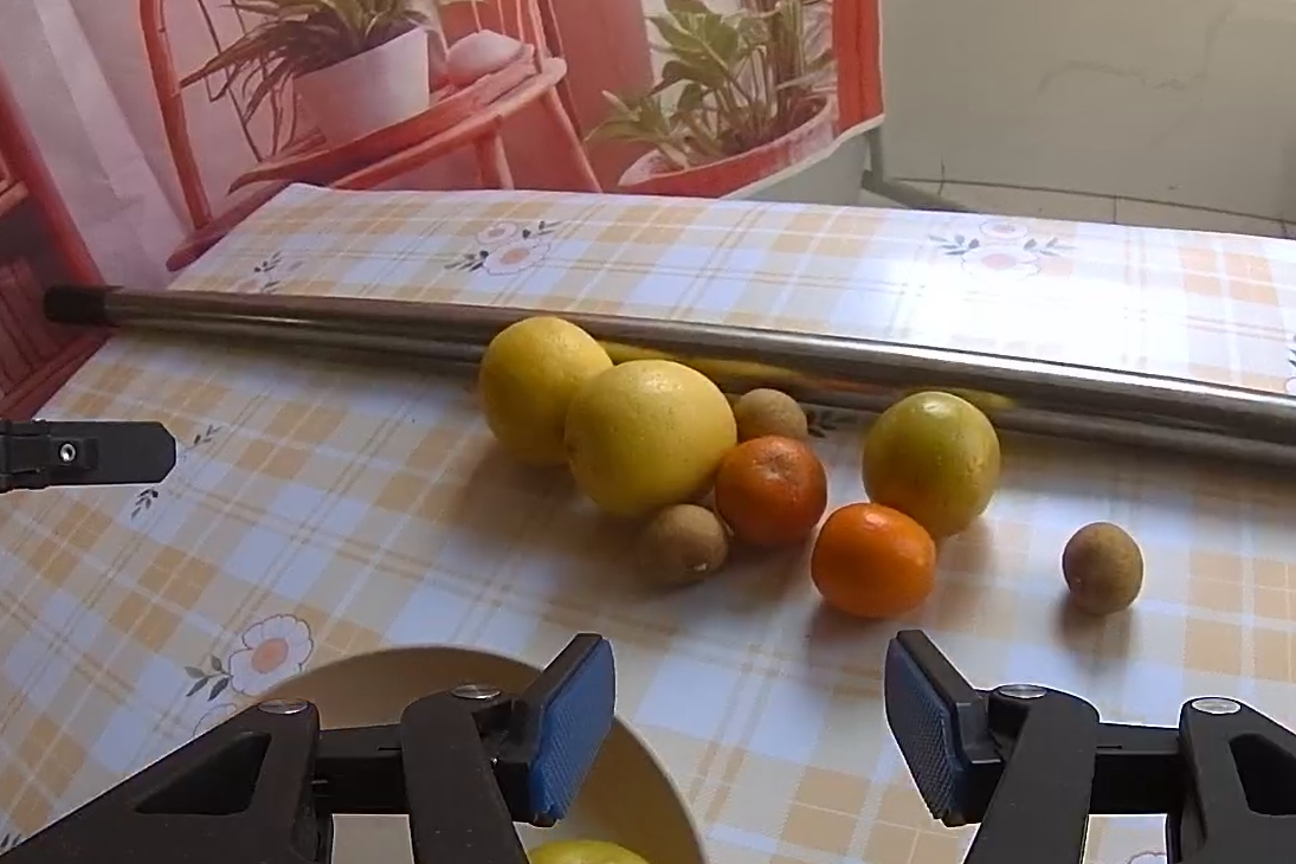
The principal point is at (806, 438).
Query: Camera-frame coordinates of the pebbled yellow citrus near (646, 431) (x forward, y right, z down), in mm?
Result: (290, -34, -5)
